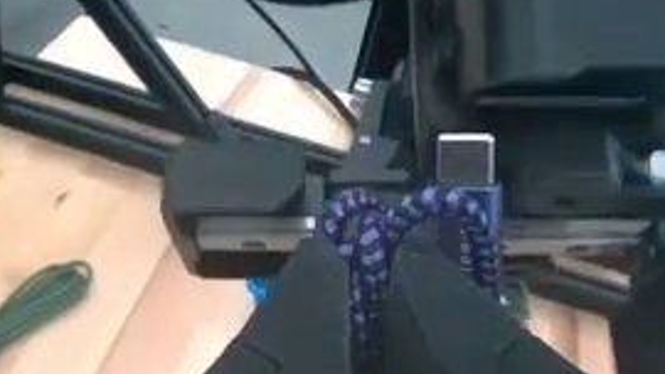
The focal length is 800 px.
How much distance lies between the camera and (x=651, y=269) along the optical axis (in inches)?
7.55

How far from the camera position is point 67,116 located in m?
0.628

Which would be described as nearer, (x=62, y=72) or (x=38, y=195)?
(x=38, y=195)

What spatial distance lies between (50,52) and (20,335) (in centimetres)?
31.0

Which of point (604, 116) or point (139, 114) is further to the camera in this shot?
point (139, 114)

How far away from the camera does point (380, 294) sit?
0.091m

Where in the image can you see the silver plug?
(464, 161)

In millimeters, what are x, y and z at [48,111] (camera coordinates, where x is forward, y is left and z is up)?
(630, 231, 61)

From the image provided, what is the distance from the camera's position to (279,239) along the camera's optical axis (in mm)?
196

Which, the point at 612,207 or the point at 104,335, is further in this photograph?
the point at 104,335

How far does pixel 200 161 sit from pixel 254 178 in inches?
0.53

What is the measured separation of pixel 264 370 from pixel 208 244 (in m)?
0.131

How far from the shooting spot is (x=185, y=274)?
1.823 ft

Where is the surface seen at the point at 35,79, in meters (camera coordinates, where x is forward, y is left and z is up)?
(0.654, 0.251, 0.090)

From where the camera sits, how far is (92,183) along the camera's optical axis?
0.602 m

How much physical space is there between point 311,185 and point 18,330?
0.367m

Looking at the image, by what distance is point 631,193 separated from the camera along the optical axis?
18.9 centimetres

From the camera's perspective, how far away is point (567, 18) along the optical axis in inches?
5.75
